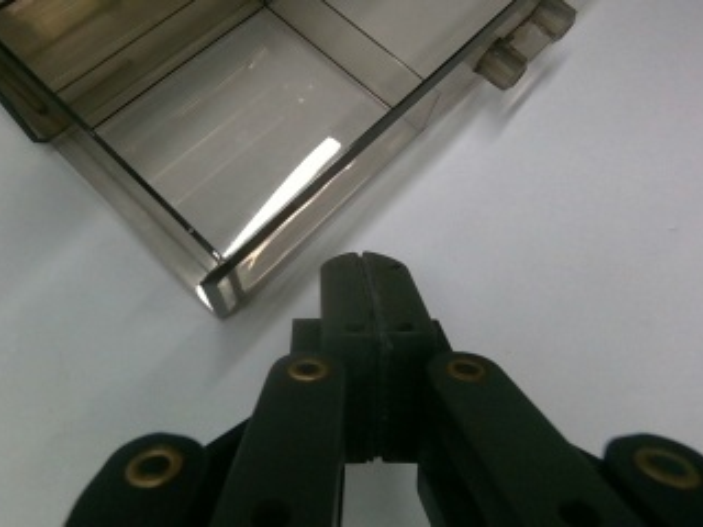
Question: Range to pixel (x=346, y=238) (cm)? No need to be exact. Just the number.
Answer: 13

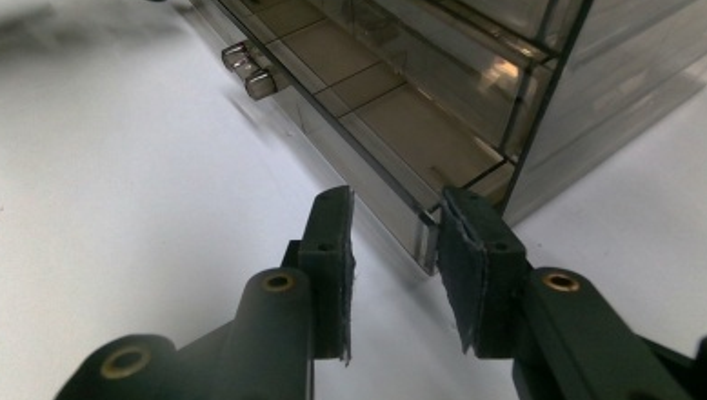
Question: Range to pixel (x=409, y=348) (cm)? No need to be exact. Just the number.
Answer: 12

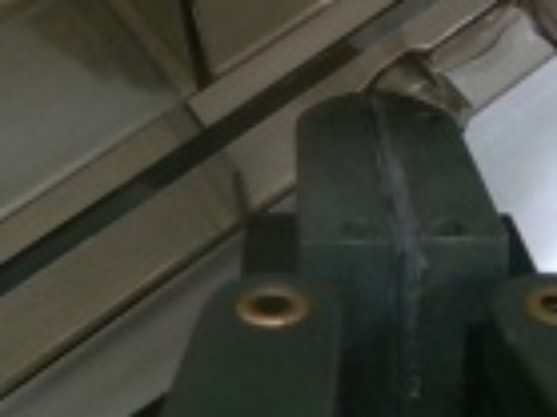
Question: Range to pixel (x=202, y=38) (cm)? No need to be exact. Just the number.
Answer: 8

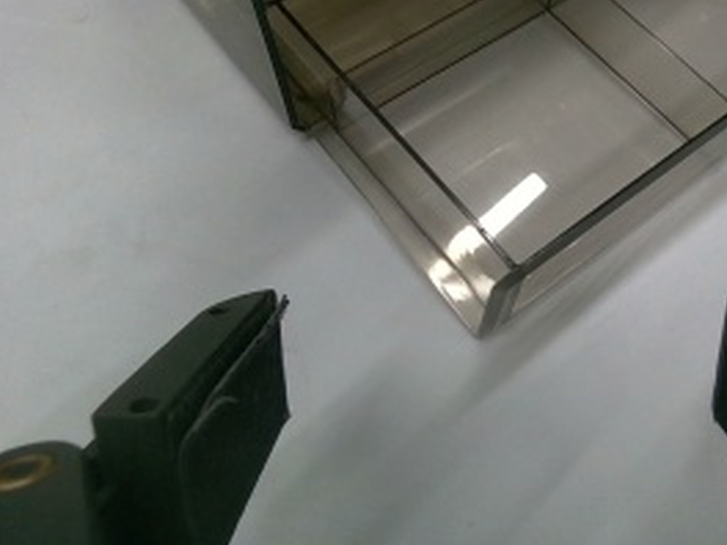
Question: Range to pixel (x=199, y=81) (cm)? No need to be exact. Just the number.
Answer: 17

